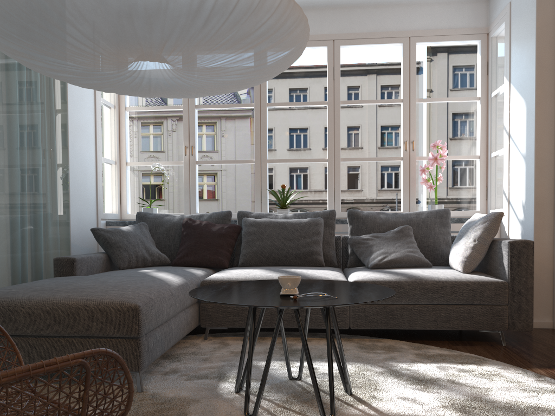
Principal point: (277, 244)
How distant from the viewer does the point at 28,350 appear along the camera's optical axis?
2.15 meters

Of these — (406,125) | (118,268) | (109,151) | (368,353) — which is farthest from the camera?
(109,151)

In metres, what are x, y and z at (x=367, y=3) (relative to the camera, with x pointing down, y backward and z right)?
(-2.20, -4.39, 0.82)

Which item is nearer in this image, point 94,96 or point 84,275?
point 84,275

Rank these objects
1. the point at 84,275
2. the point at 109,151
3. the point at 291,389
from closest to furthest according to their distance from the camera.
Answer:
the point at 291,389 < the point at 84,275 < the point at 109,151

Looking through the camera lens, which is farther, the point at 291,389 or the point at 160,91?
the point at 160,91

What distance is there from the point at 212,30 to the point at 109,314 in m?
1.25

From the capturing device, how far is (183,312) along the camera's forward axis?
2792 mm

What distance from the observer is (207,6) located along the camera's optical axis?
5.59ft

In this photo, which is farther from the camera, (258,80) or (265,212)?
(265,212)

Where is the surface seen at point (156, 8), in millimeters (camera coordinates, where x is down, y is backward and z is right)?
(-820, -1670, -420)

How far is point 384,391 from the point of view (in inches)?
82.8

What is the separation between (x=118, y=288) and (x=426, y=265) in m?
2.14

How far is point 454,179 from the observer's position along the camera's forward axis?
51095mm

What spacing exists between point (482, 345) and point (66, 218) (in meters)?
3.08

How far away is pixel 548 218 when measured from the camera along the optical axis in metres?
3.42

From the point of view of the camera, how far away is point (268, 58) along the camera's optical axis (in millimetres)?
2149

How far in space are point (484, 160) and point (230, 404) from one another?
11.4ft

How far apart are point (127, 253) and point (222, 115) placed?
5967cm

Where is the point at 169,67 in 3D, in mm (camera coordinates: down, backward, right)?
(-841, -2282, -515)

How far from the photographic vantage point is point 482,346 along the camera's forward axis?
115 inches

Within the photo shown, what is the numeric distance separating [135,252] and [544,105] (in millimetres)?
3143

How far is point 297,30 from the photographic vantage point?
6.71ft
